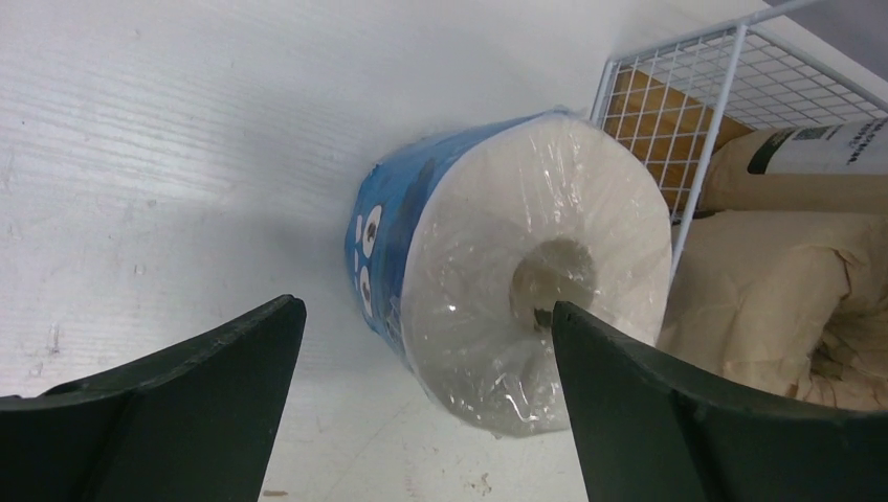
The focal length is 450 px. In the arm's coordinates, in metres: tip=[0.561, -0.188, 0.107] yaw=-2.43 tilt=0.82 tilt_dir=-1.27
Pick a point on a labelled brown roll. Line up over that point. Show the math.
Labelled brown roll: pixel (805, 167)
Spot straight below the gripper: (425, 308)
Error right in the picture: about 0.219 m
Error up in the picture: about 0.052 m
Picture right, in the arm's axes = (cos(yaw), sin(yaw)) = (cos(-2.43), sin(-2.43)) = (-0.757, -0.653)
Picture up, in the arm's axes = (-sin(yaw), cos(yaw)) = (0.653, -0.757)
Move = error right * picture right + error up * picture up = 0.219 * (-0.757, -0.653) + 0.052 * (0.653, -0.757) = (-0.132, -0.182) m
New position = tip + move = (0.561, -0.188) + (-0.132, -0.182) = (0.429, -0.370) m
Length of the move = sqrt((-0.132)^2 + (-0.182)^2) = 0.225 m
Lined up before moving (within 0.02 m)? 0.225 >= 0.02, so no
